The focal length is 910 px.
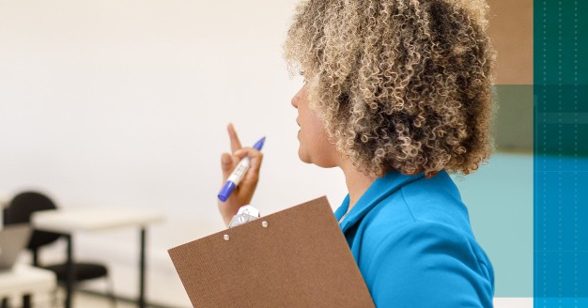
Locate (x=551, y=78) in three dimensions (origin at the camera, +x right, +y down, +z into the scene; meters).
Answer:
(1.15, -0.34, 4.25)

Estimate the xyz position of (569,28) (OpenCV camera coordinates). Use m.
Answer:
(1.23, -0.56, 4.28)

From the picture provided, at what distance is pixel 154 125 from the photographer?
590cm

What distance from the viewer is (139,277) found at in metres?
5.50

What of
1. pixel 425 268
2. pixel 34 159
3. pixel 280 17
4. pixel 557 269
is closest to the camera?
pixel 425 268

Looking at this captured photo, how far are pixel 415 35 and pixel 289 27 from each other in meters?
0.19

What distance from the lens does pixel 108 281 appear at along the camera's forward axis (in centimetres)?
572

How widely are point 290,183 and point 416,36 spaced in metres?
4.13

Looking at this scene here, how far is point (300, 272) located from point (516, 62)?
3.61 m

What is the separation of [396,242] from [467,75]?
9.5 inches

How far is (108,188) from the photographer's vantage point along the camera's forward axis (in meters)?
6.16

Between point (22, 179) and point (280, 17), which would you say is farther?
point (22, 179)

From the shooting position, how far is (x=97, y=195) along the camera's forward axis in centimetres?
623

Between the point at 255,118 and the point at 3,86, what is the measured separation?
7.66ft

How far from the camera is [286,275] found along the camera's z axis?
110 cm

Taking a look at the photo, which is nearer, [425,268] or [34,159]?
[425,268]

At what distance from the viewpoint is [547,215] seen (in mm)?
4359

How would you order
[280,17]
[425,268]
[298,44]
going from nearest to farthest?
[425,268]
[298,44]
[280,17]

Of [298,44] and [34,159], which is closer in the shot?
[298,44]

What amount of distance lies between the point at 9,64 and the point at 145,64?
132cm

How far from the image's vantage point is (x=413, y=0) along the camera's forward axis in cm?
112

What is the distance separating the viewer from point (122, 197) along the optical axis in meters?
6.10

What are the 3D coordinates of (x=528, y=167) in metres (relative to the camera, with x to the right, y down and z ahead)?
(1.14, 0.07, 4.60)
